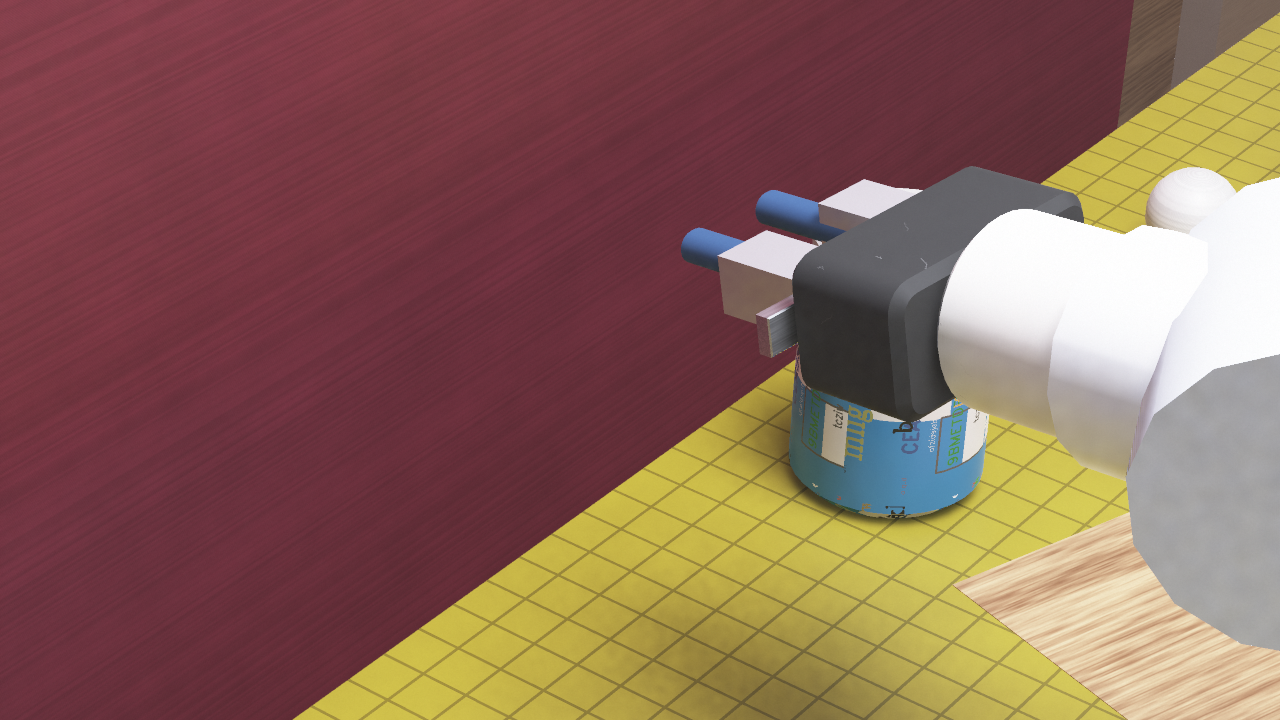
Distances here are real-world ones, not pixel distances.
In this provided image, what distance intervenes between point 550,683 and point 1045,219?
0.277 meters

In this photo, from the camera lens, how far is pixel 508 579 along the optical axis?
3.913 feet

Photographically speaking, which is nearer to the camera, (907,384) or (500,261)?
(907,384)

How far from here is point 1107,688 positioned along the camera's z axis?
45.21 inches

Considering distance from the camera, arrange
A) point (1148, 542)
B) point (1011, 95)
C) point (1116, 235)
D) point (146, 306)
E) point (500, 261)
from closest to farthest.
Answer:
point (1148, 542), point (1116, 235), point (146, 306), point (500, 261), point (1011, 95)

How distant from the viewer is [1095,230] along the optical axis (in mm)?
968

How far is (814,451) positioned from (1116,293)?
12.52 inches

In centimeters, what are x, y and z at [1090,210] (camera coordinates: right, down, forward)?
(20.9, -6.9, 145.8)

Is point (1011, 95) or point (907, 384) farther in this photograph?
point (1011, 95)

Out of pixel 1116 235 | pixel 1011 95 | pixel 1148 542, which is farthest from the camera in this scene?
pixel 1011 95

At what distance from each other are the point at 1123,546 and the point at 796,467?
0.132m

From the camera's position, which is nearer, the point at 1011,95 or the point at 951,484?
the point at 951,484

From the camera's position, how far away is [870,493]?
4.019 feet

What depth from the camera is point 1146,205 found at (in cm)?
141.4

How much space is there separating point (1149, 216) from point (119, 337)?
0.483 metres

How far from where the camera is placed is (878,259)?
3.228 feet

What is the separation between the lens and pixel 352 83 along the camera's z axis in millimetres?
1244

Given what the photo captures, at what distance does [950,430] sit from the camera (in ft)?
3.986

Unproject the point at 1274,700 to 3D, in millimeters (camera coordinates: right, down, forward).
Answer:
(231, 124, 1146)

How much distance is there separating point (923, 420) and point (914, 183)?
48.6 cm

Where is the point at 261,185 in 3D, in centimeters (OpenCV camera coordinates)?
(-14.7, -6.8, 121.9)

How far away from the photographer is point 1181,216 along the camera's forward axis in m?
1.393

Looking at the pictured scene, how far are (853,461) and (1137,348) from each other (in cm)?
31.3
